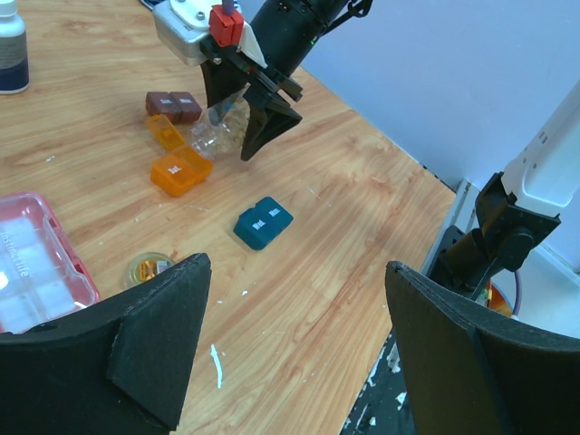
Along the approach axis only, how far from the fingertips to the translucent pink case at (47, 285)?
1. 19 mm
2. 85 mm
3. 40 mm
3
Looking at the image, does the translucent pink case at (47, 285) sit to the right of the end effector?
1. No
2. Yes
1
